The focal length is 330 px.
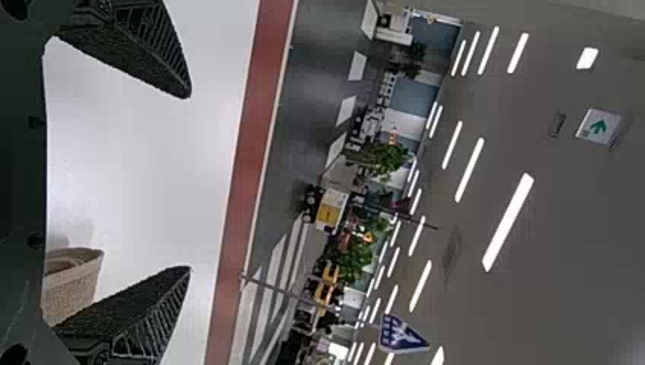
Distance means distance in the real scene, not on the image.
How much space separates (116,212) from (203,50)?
0.654ft

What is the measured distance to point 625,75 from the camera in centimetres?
261.8

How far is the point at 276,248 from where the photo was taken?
15.623ft

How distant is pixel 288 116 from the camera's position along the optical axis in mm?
3620

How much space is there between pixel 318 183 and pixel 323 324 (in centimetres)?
480.1

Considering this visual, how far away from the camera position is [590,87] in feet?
10.00

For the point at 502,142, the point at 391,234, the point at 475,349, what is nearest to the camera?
the point at 475,349

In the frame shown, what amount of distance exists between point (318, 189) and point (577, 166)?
157.77 inches

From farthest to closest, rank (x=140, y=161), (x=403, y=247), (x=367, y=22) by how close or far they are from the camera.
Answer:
(x=403, y=247) > (x=367, y=22) > (x=140, y=161)

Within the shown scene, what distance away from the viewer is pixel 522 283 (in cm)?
315.2

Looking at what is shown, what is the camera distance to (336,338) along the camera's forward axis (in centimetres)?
1117.5

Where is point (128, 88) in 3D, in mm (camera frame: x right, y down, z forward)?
(-173, -82, 291)

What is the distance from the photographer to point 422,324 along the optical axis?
19.533 feet

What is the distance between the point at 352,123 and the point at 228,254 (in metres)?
6.34

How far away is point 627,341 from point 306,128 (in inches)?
145.08

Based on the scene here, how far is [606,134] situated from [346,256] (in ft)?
28.25

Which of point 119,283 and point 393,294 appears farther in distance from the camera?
point 393,294

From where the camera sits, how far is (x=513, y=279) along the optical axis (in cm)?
334.8

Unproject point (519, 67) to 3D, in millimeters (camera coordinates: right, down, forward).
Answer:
(3120, -1801, 5177)

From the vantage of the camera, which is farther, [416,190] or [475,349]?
[416,190]

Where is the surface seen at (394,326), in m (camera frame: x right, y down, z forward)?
(0.649, 1.309, 2.957)

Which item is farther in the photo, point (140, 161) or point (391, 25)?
point (391, 25)

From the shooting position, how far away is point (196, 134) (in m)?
0.41
